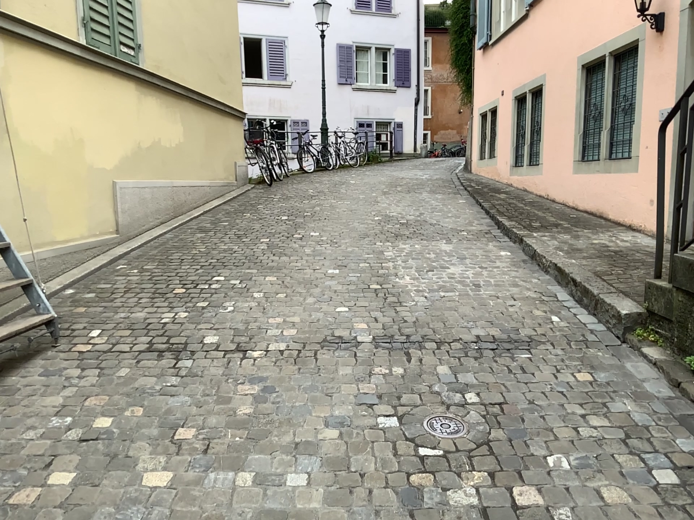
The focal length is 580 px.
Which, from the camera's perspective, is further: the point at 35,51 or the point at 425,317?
the point at 35,51

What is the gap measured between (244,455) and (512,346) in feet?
5.63

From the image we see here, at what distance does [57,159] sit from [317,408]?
317cm

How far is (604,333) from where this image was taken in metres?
3.47

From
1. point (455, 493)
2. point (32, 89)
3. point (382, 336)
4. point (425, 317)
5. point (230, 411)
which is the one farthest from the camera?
point (32, 89)

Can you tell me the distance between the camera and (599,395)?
2744 millimetres

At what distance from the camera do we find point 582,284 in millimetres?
4016

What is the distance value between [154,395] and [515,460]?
1655mm

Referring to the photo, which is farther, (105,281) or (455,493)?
(105,281)

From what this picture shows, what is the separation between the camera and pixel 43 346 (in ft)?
10.8

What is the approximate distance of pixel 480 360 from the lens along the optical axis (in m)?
3.13

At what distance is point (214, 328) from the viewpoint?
357 cm

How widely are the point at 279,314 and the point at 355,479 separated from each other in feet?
5.84

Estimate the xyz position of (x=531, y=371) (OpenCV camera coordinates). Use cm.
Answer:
(99, 58, 299)

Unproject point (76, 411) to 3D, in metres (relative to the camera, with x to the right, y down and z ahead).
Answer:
(-1.20, 0.69, 2.60)

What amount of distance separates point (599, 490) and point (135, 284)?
3.49 meters

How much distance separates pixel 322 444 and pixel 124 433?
843 mm

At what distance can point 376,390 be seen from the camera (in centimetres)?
281

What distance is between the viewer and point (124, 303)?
13.2 ft

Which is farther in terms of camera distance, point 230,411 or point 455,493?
point 230,411

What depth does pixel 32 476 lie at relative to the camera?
213 centimetres

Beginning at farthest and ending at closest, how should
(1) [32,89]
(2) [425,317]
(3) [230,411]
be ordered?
(1) [32,89] → (2) [425,317] → (3) [230,411]

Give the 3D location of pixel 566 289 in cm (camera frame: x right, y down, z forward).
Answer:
(166, 22, 423)
